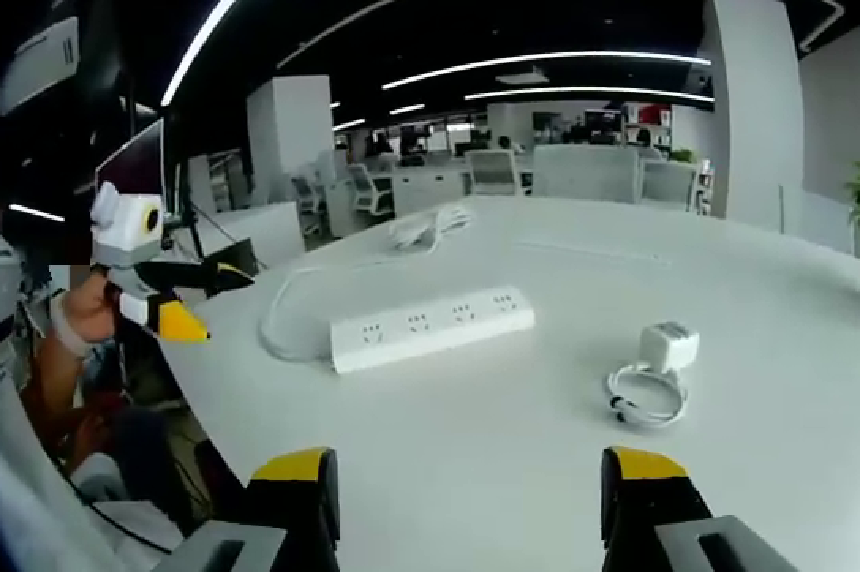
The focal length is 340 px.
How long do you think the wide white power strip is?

It's about 19.9 cm long.

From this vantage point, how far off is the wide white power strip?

30.6 cm from the camera.

